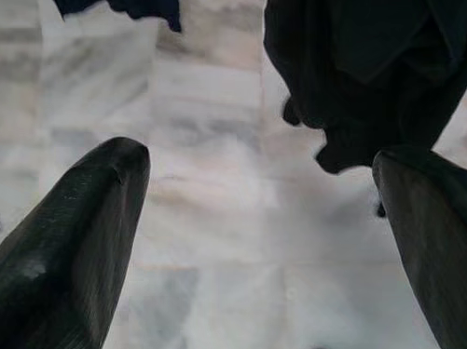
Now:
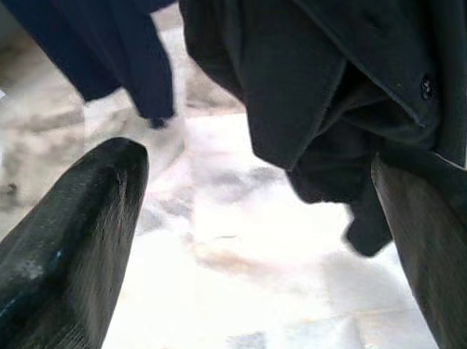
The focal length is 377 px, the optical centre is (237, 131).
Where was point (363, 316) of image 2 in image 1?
[291, 265]
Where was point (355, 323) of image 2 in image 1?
[282, 269]
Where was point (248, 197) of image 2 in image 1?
[203, 145]
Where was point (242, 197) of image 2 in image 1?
[197, 144]
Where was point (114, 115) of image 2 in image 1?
[77, 41]
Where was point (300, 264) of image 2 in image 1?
[242, 213]
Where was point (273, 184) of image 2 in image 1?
[229, 137]
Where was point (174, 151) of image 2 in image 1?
[136, 89]
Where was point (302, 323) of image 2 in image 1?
[235, 264]
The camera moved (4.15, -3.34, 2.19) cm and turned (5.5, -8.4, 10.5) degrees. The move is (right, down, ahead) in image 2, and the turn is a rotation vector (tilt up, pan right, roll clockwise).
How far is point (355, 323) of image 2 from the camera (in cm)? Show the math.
Same point in image 1: (282, 269)
Lens distortion: small
Without the rotation = (282, 269) rotated by (-5.5, 8.4, -10.5) degrees = (372, 300)
Disparity in y = 300 - 323 = -23 px
Pixels from centre = 300 - 131 = 169 px
Depth = (focal length · move down - pixels from centre · move ahead) / disparity = (377 · (-3.34) - 169 · 2.19) / (-23) = (-1259.18 - 370.11) / (-23) = -1629.29 / (-23) = 70.8 cm
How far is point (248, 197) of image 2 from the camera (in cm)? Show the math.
Same point in image 1: (203, 145)
Lens distortion: small
Without the rotation = (203, 145) rotated by (-5.5, 8.4, -10.5) degrees = (265, 182)
Disparity in x = 265 - 248 = 17 px
Pixels from centre = 265 - 237 = 28 px
Depth = (focal length · move right - pixels from centre · move ahead) / disparity = (377 · 4.15 - 28 · 2.19) / 17 = (1564.55 - 61.32) / 17 = 1503.23 / 17 = 88.4 cm
